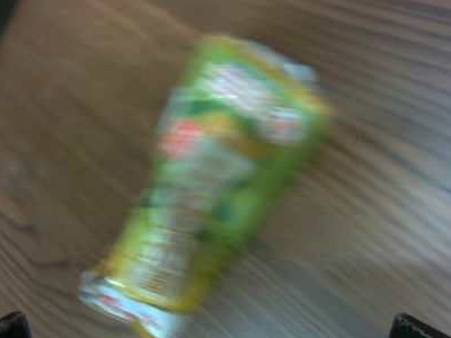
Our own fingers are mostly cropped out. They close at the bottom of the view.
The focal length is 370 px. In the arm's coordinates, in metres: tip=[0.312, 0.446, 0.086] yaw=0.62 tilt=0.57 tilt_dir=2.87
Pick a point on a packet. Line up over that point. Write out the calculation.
Packet: at (246, 121)
Going straight down, the gripper lands at: (279, 271)
Gap right in the image ≈ -0.003 m
Gap up in the image ≈ 0.065 m
Image right, in the arm's axes = (cos(yaw), sin(yaw)) = (cos(0.62), sin(0.62)) = (0.814, 0.581)
Image up, in the arm's axes = (-sin(yaw), cos(yaw)) = (-0.581, 0.814)
Move = gap right × image right + gap up × image up = -0.003 × (0.814, 0.581) + 0.065 × (-0.581, 0.814) = (-0.040, 0.051) m
Target = tip + move = (0.312, 0.446) + (-0.040, 0.051) = (0.272, 0.497) m
Distance to move = √((-0.040)² + 0.051²) = 0.065 m
Lined up already (within 0.02 m)? 0.065 ≥ 0.02, so no
